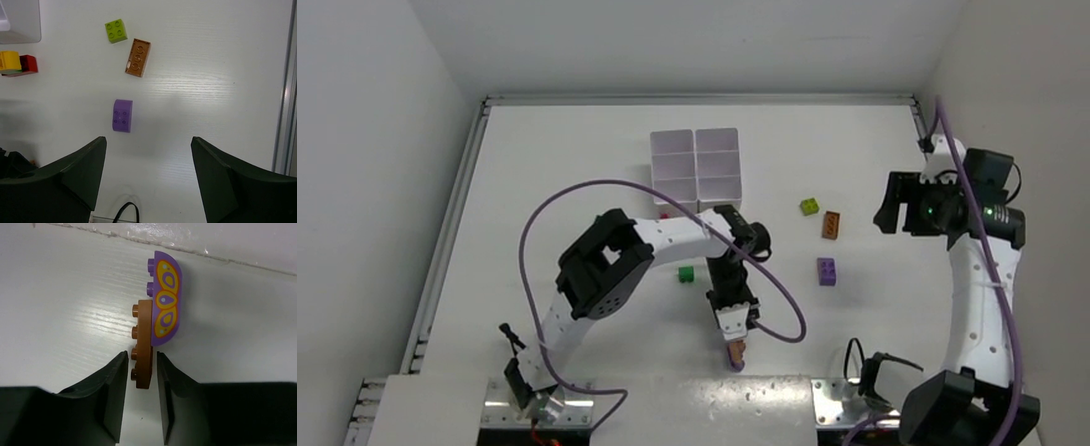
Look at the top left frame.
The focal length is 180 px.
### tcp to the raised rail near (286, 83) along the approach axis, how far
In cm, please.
16 centimetres.

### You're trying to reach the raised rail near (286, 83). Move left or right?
Right.

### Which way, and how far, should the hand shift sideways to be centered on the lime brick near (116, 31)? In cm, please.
Left: 6 centimetres.

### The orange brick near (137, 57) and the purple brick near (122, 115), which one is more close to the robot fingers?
The purple brick.

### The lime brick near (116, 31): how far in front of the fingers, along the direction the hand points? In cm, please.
24 centimetres.

